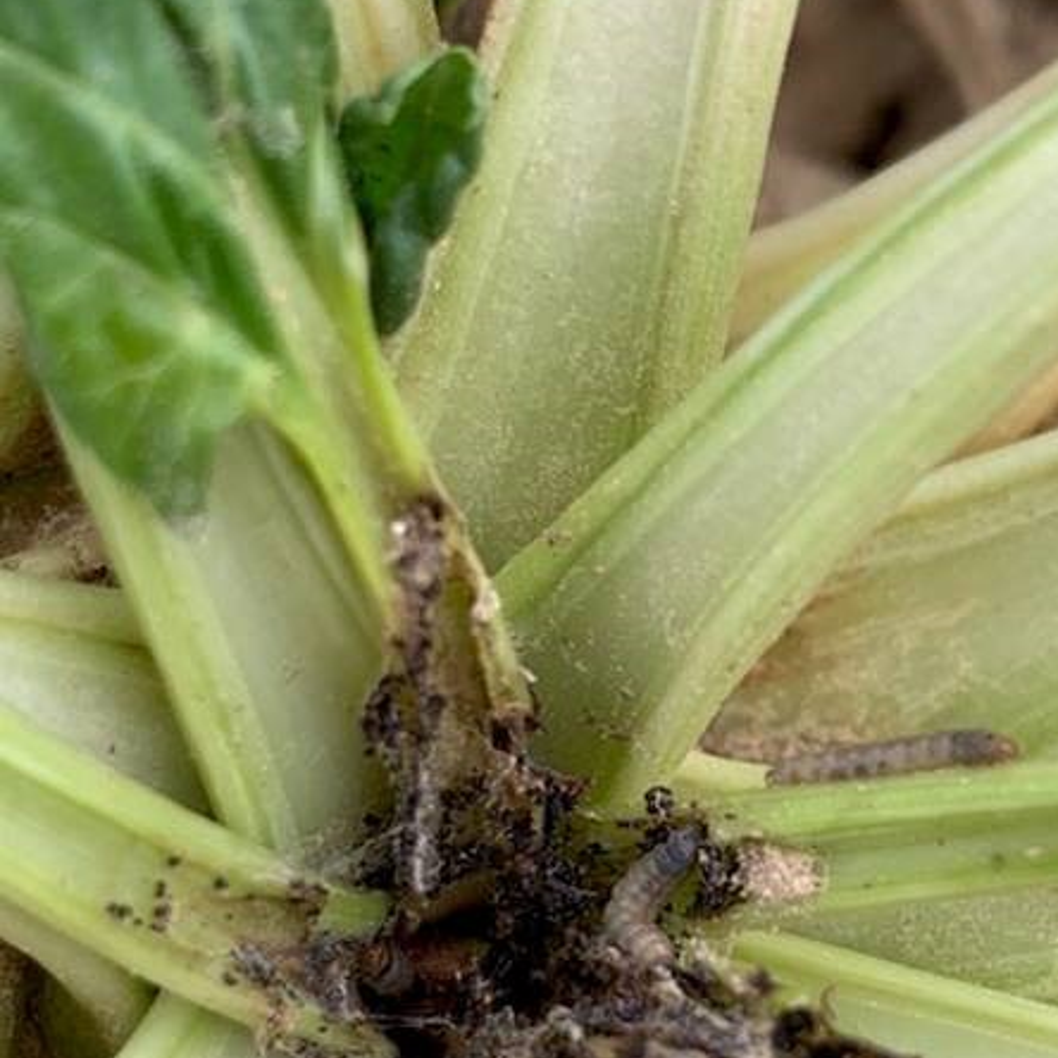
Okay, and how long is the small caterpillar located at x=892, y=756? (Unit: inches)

0.5 inches

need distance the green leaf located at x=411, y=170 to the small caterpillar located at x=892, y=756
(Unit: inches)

1.5 inches

